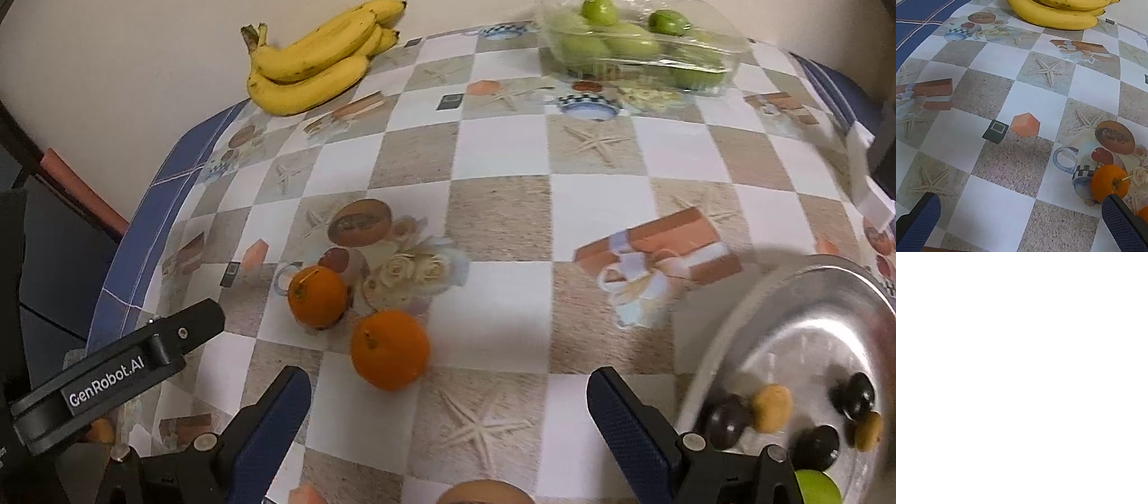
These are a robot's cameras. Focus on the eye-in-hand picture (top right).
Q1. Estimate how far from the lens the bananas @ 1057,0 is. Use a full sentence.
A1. The distance between the lens and the bananas @ 1057,0 is 26.4 cm.

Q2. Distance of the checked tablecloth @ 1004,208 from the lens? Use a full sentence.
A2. By my estimate, the checked tablecloth @ 1004,208 is 16.5 cm from the camera.

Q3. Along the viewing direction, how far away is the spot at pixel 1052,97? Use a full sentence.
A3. The distance from the camera to the spot at pixel 1052,97 comes out to 22.6 cm.

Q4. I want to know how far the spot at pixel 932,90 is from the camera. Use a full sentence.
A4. Looking through the camera, the spot at pixel 932,90 is about 22.7 cm away.

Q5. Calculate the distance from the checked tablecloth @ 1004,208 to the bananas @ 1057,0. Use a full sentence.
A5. Measured point to point, the checked tablecloth @ 1004,208 and the bananas @ 1057,0 are 30.4 cm apart.

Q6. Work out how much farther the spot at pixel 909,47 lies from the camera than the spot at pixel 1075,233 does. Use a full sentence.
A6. Relative to the camera, the spot at pixel 909,47 is deeper than the spot at pixel 1075,233 by 11.9 cm.

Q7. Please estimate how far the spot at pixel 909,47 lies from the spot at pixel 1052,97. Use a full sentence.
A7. The distance separating the spot at pixel 909,47 and the spot at pixel 1052,97 is roughly 25.6 cm.

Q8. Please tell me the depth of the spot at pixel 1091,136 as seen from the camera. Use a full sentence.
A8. The estimated depth of the spot at pixel 1091,136 from the camera is 20.3 cm.

